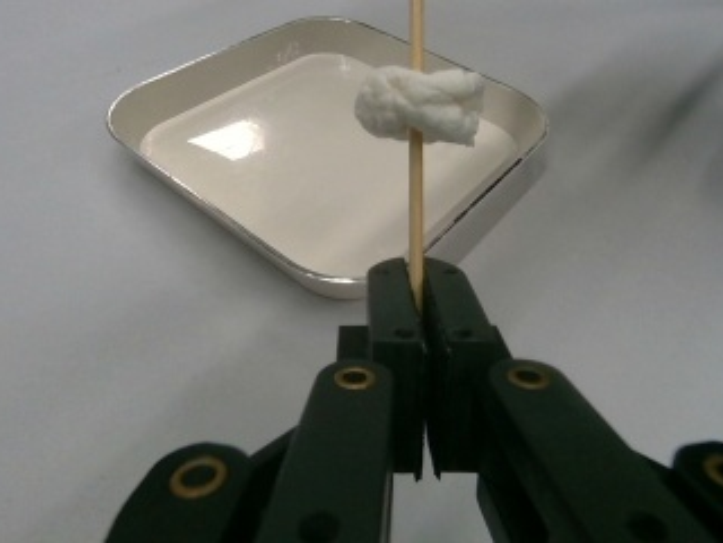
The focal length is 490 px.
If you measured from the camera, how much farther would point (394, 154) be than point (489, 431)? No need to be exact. Approximately 153 millimetres.
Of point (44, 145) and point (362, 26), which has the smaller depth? Point (44, 145).
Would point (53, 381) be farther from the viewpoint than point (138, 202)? No.
